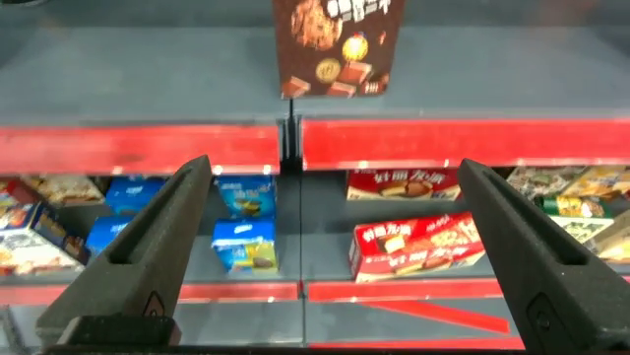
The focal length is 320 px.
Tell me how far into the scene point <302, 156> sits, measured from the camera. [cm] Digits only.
29.4
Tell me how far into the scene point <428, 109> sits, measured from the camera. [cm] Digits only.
27.6
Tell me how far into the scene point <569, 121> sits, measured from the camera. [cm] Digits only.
27.4
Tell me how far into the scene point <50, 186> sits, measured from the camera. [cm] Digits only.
61.8
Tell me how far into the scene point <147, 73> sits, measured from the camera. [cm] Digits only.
30.2
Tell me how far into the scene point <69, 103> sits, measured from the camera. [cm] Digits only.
27.6
